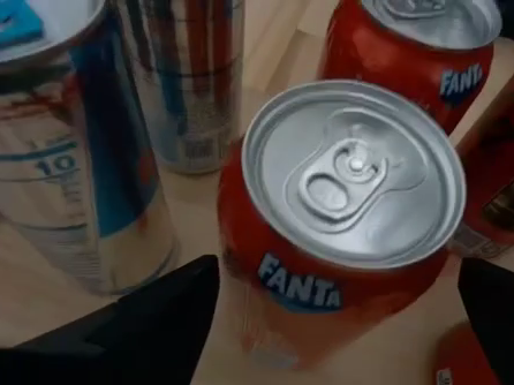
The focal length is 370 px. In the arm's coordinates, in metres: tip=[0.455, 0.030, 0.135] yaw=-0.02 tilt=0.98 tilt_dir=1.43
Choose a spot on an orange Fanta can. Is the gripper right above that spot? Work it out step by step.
Orange Fanta can: at (341, 219)
Where the gripper would land: (344, 276)
Error right in the picture ≈ -0.009 m
Error up in the picture ≈ -0.003 m
Picture right, in the arm's axes = (cos(yaw), sin(yaw)) = (cos(-0.02), sin(-0.02)) = (1.000, -0.020)
Picture up, in the arm's axes = (-sin(yaw), cos(yaw)) = (0.020, 1.000)
Move = error right × picture right + error up × picture up = -0.009 × (1.000, -0.020) + (-0.003) × (0.020, 1.000) = (-0.009, -0.003) m
Target = tip + move = (0.455, 0.030) + (-0.009, -0.003) = (0.446, 0.027) m
Length of the move = √((-0.009)² + (-0.003)²) = 0.009 m
Lined up (within 0.02 m)? 0.009 < 0.02, so yes
